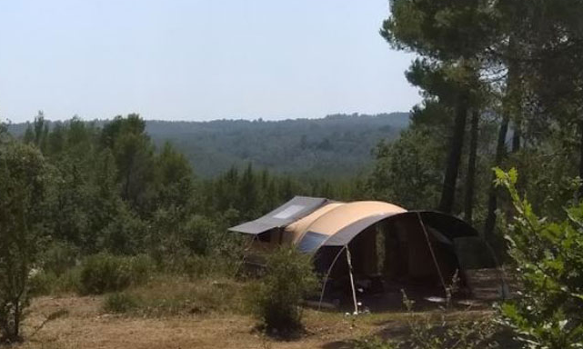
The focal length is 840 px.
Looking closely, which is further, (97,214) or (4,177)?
(97,214)

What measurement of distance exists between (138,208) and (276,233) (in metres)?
33.2

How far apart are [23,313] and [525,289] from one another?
8.52 meters

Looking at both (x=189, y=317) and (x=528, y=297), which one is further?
(x=189, y=317)

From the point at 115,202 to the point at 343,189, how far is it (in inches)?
643

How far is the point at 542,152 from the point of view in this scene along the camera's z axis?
1745 cm

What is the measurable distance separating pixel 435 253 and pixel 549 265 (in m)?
12.5

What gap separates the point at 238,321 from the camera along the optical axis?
10732 mm

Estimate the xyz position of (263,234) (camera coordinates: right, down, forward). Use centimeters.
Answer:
(-52, 110, 1544)

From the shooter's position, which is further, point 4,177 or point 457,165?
point 457,165

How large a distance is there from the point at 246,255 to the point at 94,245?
2155 centimetres

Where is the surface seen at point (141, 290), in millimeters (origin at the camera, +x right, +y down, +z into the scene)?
(-2302, 1779, 12695)

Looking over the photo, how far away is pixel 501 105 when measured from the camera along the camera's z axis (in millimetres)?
13391

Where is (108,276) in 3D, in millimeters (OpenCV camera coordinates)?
(-3028, 1695, 13680)

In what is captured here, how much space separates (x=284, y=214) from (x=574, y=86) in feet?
19.9

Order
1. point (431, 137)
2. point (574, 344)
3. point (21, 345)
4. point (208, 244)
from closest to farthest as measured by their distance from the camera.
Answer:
point (574, 344)
point (21, 345)
point (208, 244)
point (431, 137)

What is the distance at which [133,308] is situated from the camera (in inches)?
455

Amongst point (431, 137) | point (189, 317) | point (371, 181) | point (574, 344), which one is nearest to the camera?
point (574, 344)

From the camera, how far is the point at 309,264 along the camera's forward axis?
10070 millimetres

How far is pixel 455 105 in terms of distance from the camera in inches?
805

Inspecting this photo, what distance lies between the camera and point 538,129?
1494 cm

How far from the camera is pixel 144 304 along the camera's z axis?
11690 mm

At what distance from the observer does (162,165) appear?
2035 inches
